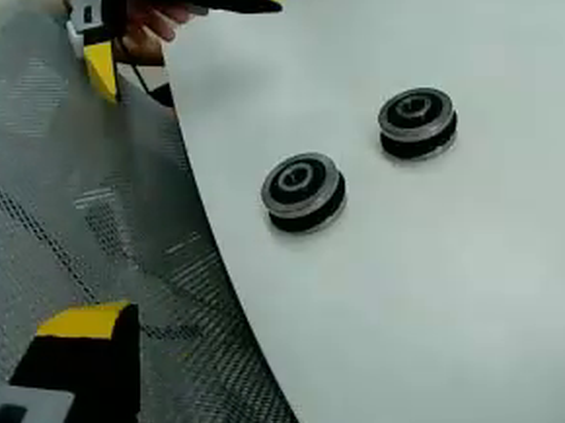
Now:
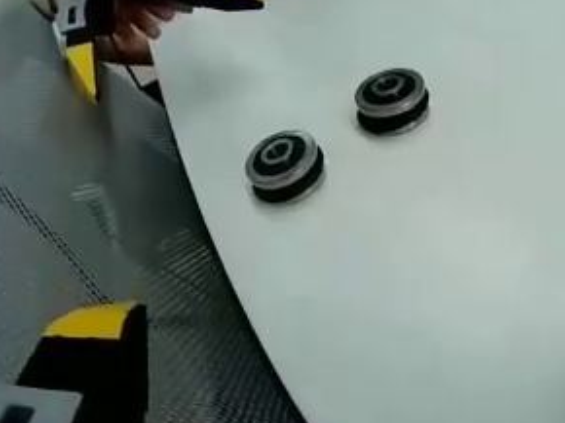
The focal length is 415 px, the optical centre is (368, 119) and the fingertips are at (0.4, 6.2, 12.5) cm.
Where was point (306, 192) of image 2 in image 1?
[326, 221]
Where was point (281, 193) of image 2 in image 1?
[300, 222]
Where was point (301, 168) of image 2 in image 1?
[321, 196]
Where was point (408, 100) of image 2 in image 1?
[435, 124]
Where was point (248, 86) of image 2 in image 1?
[264, 96]
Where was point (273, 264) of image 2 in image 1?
[289, 292]
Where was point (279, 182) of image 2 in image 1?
[298, 211]
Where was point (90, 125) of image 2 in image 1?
[107, 124]
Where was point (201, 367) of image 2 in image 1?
[204, 382]
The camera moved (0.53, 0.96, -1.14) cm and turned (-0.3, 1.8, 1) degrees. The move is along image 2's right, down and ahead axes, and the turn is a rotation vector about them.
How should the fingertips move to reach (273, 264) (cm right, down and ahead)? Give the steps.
In image 1: (289, 292)
Lens distortion: too large to triangulate
Depth by eye ≈ 18.3 cm
Right of the camera ≈ -4.4 cm
Down from the camera ≈ 6.8 cm
From the fingertips = (right, down, depth) - fingertips = (-4.4, 6.8, 18.3) - (0.4, 6.2, 12.5) = (-4.8, 0.6, 5.8) cm
Is that point where the fingertips would close? no
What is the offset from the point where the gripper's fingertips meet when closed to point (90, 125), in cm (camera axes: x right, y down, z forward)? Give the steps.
In image 1: (107, 124)
Lens distortion: too large to triangulate
Depth by eye ≈ 24.5 cm
Right of the camera ≈ -19.6 cm
Down from the camera ≈ 0.4 cm
From the fingertips = (right, down, depth) - fingertips = (-19.6, 0.4, 24.5) - (0.4, 6.2, 12.5) = (-20.0, -5.8, 12.0) cm
Is that point where the fingertips would close? no
